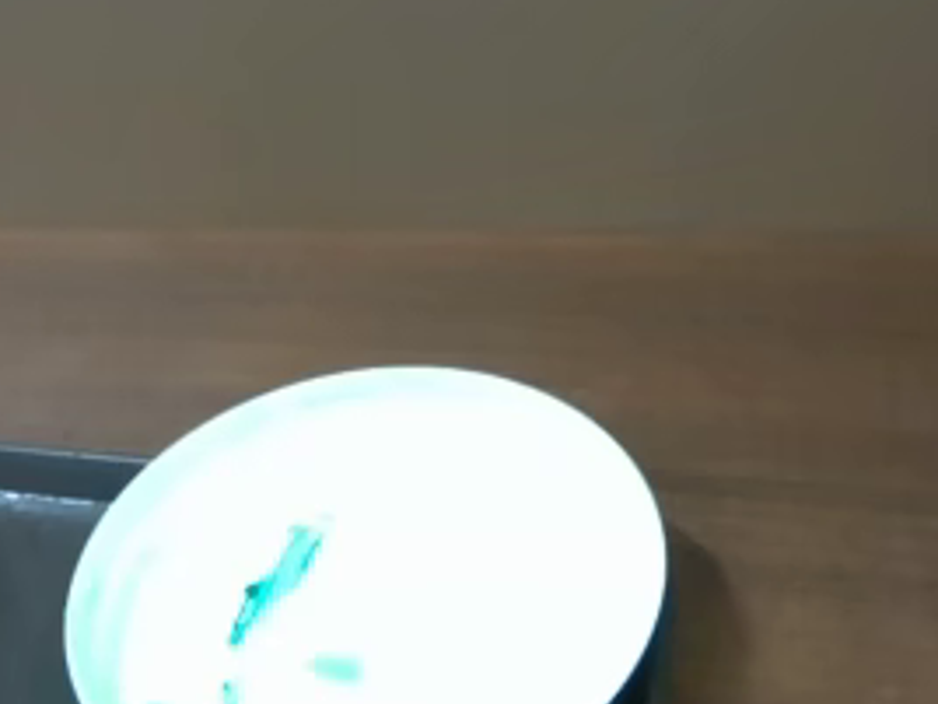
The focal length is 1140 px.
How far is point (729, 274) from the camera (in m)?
0.565
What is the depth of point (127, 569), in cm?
36.8
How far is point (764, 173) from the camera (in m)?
0.594
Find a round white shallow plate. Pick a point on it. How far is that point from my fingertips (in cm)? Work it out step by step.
Where the fingertips would meet: pixel (414, 679), depth ≈ 9.5 cm
Round white shallow plate: pixel (369, 586), depth ≈ 36.5 cm
Forward = object depth - fingertip depth = 36.5 - 9.5 = 27.0 cm
Right of the fingertips ≈ -1.5 cm
Down from the fingertips ≈ 7.0 cm
Distance = √(forward² + right² + down²) = √(27.0² + (-1.5)² + 7.0²) = 27.9 cm
